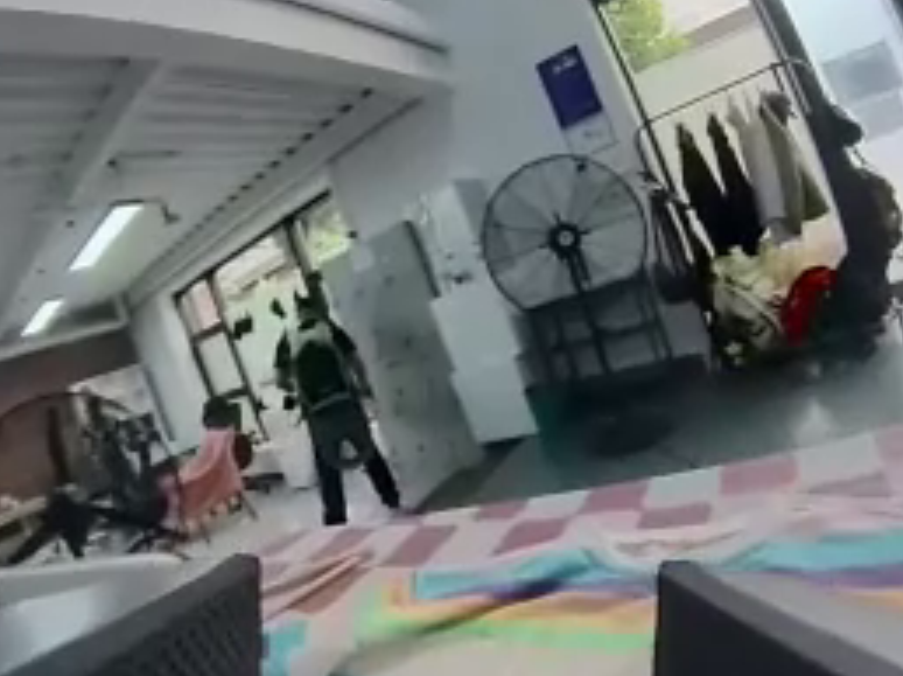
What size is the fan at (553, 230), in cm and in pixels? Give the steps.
True size ≈ 84.9 cm
Edge pixels: (485, 253), (638, 202)
Size in pixels = √((638 - 485)² + (253 - 202)²) = 161 px
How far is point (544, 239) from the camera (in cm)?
258.6
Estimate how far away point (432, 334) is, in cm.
340.4
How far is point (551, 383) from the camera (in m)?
3.127
